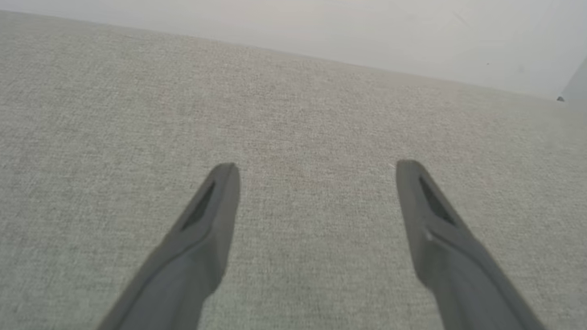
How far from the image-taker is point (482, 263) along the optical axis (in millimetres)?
69

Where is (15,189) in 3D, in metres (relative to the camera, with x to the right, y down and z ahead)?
(-0.128, 0.011, 0.190)

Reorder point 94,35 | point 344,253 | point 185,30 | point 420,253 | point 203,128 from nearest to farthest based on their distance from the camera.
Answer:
point 420,253 → point 344,253 → point 203,128 → point 94,35 → point 185,30

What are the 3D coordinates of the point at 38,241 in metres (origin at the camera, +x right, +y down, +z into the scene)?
(-0.106, 0.032, 0.173)

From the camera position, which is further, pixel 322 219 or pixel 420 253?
pixel 322 219

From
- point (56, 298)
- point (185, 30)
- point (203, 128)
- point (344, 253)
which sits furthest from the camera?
point (185, 30)

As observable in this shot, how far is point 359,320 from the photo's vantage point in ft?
0.553

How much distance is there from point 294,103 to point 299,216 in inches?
4.23

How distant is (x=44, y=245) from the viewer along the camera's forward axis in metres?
0.172

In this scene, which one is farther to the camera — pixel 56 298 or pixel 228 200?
pixel 56 298

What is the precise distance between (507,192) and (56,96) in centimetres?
29.0

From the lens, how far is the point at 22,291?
6.19 inches

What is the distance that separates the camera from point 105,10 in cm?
54.2

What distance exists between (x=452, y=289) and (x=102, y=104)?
0.237 m

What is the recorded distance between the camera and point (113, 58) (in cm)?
29.8

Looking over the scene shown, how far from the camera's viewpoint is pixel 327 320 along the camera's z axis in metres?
0.166

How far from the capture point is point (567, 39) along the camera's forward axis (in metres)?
0.586

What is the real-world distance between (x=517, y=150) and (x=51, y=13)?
23.48 inches

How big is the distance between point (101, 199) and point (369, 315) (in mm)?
134

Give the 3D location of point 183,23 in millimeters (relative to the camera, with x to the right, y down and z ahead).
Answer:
(-155, -201, 557)

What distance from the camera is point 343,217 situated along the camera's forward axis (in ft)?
0.678

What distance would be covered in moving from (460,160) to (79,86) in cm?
25.7

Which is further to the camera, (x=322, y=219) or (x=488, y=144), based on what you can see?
(x=488, y=144)
